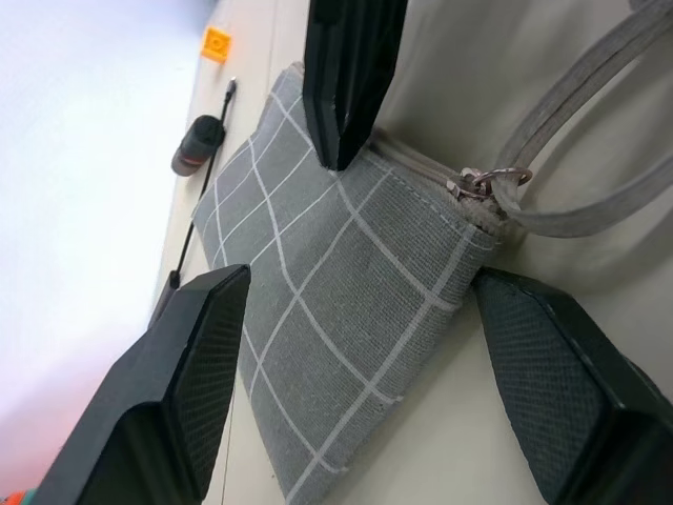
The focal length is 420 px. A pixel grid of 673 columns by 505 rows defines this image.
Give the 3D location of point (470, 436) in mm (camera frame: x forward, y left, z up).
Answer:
(92, -31, -41)

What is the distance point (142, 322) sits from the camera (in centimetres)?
60.0

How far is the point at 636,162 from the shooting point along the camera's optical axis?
7.8 centimetres

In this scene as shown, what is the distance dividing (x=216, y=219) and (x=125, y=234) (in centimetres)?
45.8

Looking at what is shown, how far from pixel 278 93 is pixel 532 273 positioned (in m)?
0.163

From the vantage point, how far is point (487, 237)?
0.309ft

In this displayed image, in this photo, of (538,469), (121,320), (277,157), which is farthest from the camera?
(121,320)

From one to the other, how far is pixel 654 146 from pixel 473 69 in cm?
5.6

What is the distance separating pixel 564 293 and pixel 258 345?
11.4 cm

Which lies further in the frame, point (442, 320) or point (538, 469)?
point (442, 320)

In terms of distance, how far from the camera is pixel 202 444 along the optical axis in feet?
0.230

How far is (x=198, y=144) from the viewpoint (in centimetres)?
43.6

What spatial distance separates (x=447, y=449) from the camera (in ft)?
0.316

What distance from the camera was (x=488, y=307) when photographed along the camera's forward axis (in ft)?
0.307

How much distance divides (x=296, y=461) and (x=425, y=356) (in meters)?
0.062

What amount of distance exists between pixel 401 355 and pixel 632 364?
0.175ft

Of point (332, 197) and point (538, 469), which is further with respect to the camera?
point (332, 197)

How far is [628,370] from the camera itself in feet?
0.200

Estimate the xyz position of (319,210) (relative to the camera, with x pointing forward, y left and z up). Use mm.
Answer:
(149, 5, 15)

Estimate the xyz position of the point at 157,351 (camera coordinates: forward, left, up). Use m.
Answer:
(0.063, 0.027, -0.015)

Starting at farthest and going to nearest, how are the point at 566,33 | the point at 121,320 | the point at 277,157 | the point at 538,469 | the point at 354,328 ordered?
the point at 121,320 → the point at 277,157 → the point at 354,328 → the point at 566,33 → the point at 538,469

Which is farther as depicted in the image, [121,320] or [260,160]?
[121,320]

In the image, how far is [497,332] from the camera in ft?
0.293
